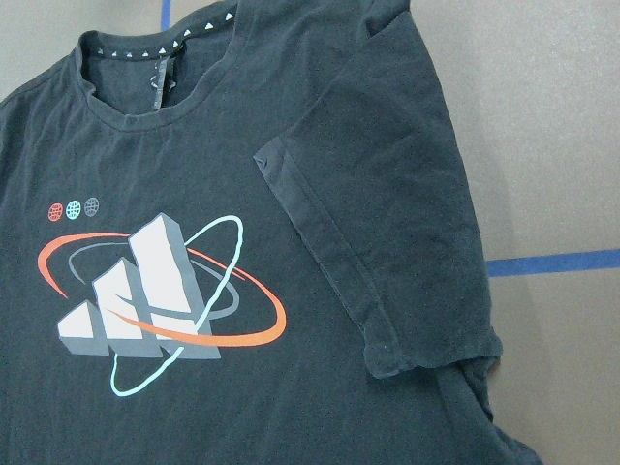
What's the camera's distance to the surface at (167, 167)? Answer: Approx. 37.4 cm.
What's the camera's distance to the surface at (31, 164)? Answer: Approx. 44.3 cm.
What's the camera's distance to the surface at (23, 250)? Answer: Approx. 42.1 cm.
What's the camera's distance to the surface at (8, 151)? Answer: Approx. 45.4 cm.
What's the camera's distance to the surface at (521, 417)? Answer: Approx. 24.0 cm.
